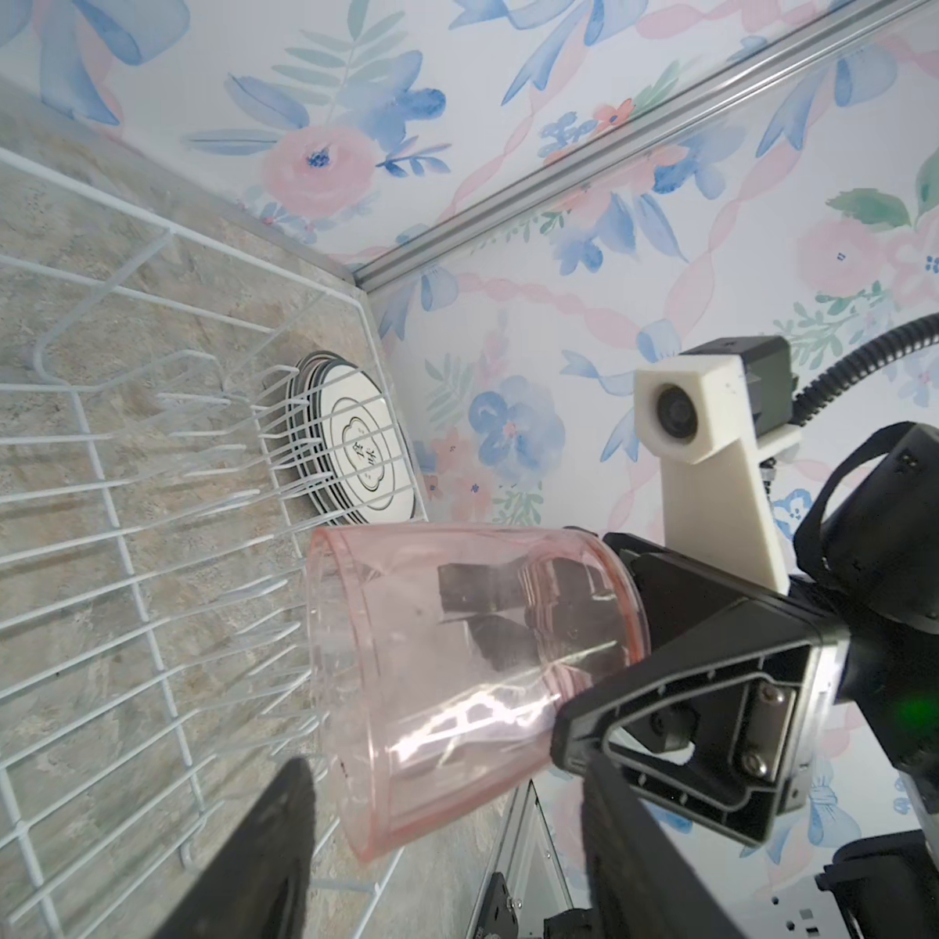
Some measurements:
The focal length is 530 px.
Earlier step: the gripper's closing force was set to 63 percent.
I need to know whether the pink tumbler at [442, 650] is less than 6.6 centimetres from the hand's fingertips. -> yes
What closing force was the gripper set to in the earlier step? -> The gripper's closing force was set to 63 percent.
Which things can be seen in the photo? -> There is a cup, a wire rack, a stack of plates, a robot arm with a gripper and a small camera, and floral wallpaper.
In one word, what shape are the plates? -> Round
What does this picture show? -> A black robot gripper holds a clear pink cup beside a white wire dish rack, with floral-patterned walls behind.
